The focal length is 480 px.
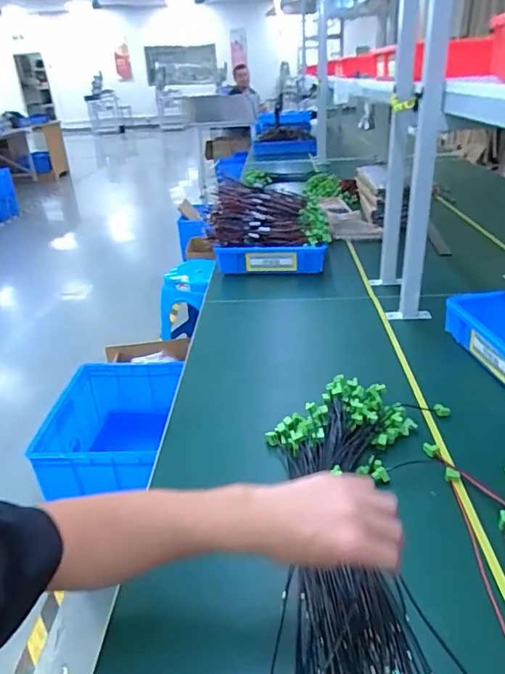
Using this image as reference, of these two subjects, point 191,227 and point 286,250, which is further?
point 191,227

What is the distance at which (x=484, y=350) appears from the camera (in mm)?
793

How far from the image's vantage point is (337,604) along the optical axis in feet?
1.550

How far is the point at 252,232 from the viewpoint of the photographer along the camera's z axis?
4.055 ft

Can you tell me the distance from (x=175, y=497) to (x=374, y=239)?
3.743 feet

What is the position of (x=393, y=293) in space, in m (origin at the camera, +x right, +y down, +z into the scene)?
(0.332, -0.102, 1.141)

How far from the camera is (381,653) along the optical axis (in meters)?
0.432

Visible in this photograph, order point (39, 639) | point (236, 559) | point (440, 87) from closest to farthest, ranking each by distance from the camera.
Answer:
point (236, 559) < point (440, 87) < point (39, 639)

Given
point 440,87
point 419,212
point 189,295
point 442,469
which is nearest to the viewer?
point 442,469

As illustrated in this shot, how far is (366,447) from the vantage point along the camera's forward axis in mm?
657

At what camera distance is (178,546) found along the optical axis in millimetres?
429

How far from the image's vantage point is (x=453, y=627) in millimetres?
461

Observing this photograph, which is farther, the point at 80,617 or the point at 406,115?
the point at 80,617

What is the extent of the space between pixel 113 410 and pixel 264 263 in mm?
598

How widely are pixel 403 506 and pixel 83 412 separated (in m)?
0.985

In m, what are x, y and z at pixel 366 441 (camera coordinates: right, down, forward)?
(0.154, 0.142, 0.657)

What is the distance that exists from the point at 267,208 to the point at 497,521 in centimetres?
100.1

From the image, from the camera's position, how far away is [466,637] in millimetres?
452

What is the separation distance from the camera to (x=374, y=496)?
44.8 cm

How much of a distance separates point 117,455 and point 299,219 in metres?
0.747

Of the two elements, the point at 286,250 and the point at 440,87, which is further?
the point at 286,250

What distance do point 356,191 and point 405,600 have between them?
165.9 centimetres

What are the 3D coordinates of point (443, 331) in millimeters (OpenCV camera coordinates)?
(372, -11, 942)
